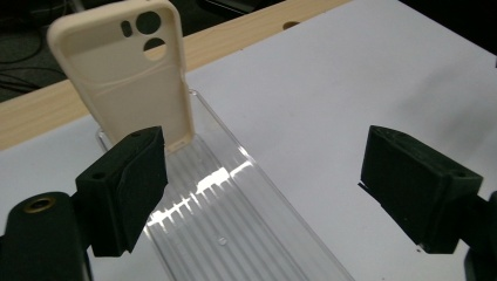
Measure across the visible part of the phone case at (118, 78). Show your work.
True size ≈ 8.4 cm
Edge pixels: (72, 84), (184, 71)
Size in the image = √((184 - 72)² + (84 - 71)²) = 113 px
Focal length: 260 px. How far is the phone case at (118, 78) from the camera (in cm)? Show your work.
Distance from the camera = focal length · true size / size in the image = 260 · 8.4 / 113 = 19.3 cm
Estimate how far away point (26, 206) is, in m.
0.064
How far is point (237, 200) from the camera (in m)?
0.271
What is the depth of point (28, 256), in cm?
4.9
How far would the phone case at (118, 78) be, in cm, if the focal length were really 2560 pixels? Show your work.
Distance from the camera = focal length · true size / size in the image = 2560 · 8.4 / 113 = 190.3 cm
